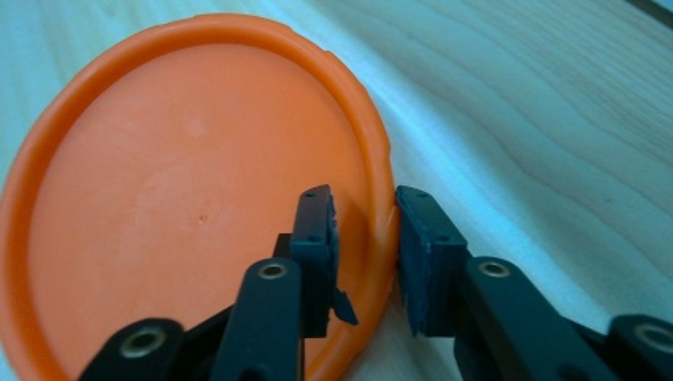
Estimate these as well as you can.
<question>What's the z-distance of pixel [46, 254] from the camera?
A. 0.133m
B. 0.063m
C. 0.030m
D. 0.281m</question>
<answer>A.</answer>
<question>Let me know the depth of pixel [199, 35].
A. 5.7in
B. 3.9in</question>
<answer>A.</answer>
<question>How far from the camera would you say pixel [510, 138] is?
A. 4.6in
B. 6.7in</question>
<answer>A.</answer>
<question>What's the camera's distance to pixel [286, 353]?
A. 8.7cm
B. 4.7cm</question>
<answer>B.</answer>
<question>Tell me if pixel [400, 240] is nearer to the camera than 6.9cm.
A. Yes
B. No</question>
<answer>B.</answer>
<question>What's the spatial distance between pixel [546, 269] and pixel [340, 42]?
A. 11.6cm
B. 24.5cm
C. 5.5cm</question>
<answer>A.</answer>
